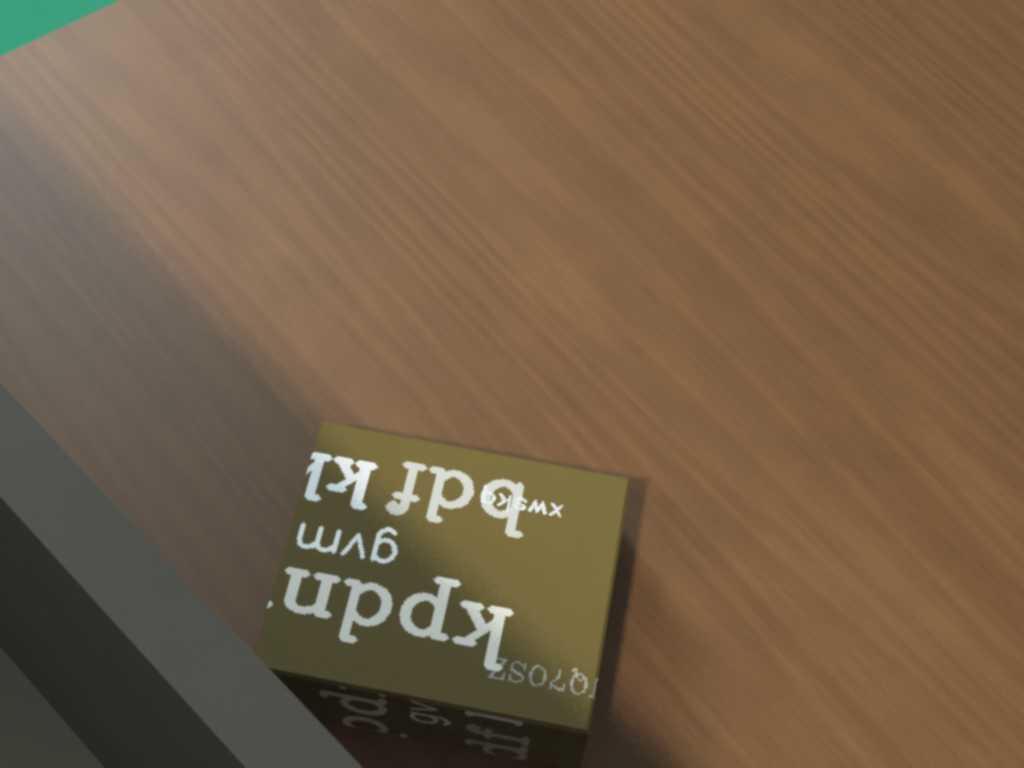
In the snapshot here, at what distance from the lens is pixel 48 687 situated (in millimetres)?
372

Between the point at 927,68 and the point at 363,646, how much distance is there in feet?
0.934

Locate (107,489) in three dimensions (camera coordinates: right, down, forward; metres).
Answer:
(-0.110, 0.029, 0.433)

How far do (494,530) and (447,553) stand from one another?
13 mm

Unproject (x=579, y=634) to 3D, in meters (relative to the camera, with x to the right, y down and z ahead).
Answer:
(0.016, 0.061, 0.387)

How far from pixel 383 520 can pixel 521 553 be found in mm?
36

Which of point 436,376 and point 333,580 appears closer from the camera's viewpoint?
point 333,580

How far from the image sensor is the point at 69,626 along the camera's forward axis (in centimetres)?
27.3

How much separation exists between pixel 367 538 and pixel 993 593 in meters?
0.170

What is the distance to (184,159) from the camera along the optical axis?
0.496 metres

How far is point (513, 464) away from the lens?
0.412 meters

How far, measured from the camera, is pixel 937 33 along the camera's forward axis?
54.1cm

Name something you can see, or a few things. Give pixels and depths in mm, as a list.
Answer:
- box (447,594): 391 mm

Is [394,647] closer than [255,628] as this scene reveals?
Yes

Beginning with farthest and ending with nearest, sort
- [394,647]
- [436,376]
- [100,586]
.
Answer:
1. [436,376]
2. [394,647]
3. [100,586]

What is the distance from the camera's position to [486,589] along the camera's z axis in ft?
1.288

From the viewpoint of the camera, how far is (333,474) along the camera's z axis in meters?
0.408

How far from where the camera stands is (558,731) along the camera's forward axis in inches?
14.83
